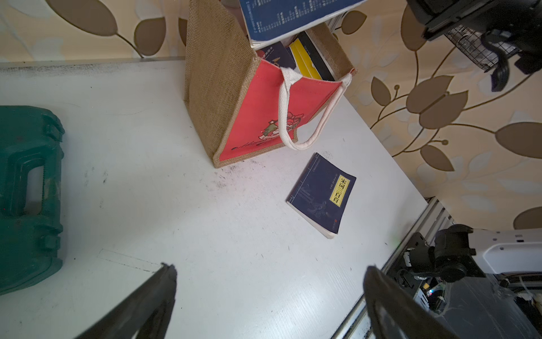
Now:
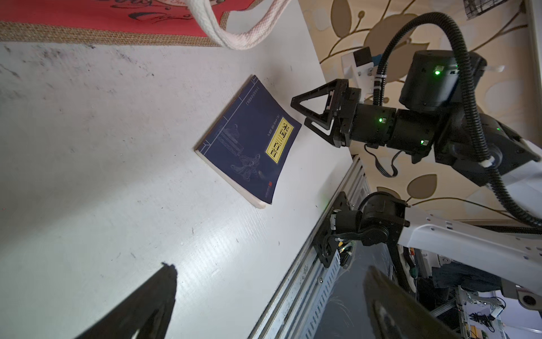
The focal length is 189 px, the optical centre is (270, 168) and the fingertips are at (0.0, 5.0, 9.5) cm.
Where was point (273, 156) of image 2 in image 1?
[335, 202]
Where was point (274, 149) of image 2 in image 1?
[336, 197]
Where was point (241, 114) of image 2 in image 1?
[310, 177]
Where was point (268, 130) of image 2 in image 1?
[330, 185]
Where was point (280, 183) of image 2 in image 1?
[344, 220]
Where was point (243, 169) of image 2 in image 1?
[315, 211]
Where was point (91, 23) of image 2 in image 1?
[243, 152]
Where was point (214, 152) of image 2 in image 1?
[296, 201]
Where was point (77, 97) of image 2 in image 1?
[239, 182]
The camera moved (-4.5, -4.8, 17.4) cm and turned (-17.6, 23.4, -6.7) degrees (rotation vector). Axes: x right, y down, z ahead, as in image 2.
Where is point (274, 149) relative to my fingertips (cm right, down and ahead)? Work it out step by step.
In image 1: (336, 197)
Lens distortion: small
Without the rotation = (336, 197) rotated by (17.6, -23.4, 6.7) degrees = (256, 140)
Shift in x = 256 - 274 = -18 px
Pixels from centre = 256 - 270 = -14 px
Depth = (focal length * move right - pixels from centre * move ahead) / shift = (189 * (-4.5) - (-14) * 17.4) / (-18) = (-850.5 - (-243.6)) / (-18) = -606.9 / (-18) = 33.7 cm
Right of the camera ≈ 0.7 cm
Down from the camera ≈ -3.2 cm
From the fingertips = (right, down, depth) - fingertips = (0.7, -3.2, 33.7) - (0.0, 5.0, 9.5) = (0.7, -8.2, 24.2) cm
Between the fingers? no
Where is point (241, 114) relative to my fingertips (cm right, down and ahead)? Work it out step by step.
In image 1: (310, 177)
Lens distortion: small
Without the rotation = (310, 177) rotated by (17.6, -23.4, 6.7) degrees = (233, 117)
Shift in x = 233 - 241 = -8 px, too small to triangulate
Depth ≈ 30.3 cm
Right of the camera ≈ -4.7 cm
Down from the camera ≈ -8.2 cm
From the fingertips = (right, down, depth) - fingertips = (-4.7, -8.2, 30.3) - (0.0, 5.0, 9.5) = (-4.7, -13.2, 20.8) cm
Between the fingers? no
